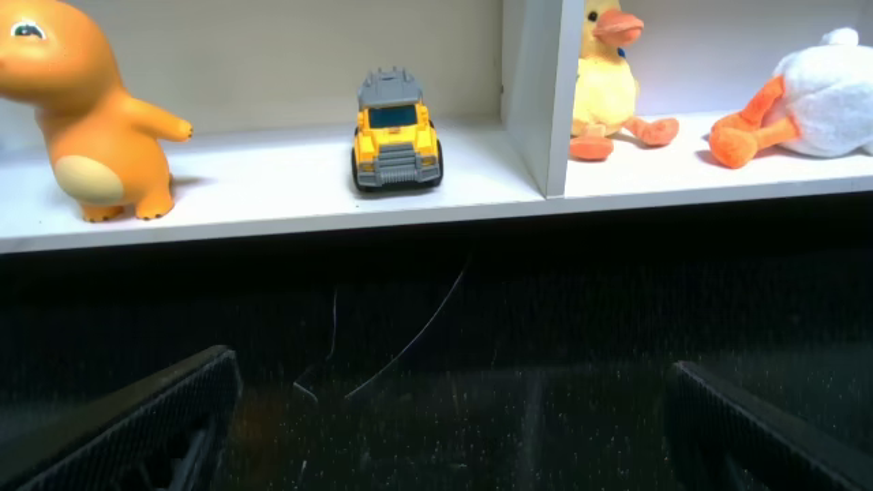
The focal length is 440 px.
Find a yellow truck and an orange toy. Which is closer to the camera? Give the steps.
Yellow truck: at (396, 132), depth ~ 30.6 cm
Orange toy: at (82, 116), depth ~ 27.6 cm
Comparison: 27.6 < 30.6
Answer: orange toy
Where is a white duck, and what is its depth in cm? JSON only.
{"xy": [805, 116], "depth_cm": 30.2}
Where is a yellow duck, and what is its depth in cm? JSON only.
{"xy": [615, 82], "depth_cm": 33.8}
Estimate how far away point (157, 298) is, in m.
0.390
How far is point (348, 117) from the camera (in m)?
0.454
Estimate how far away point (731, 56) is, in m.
0.401
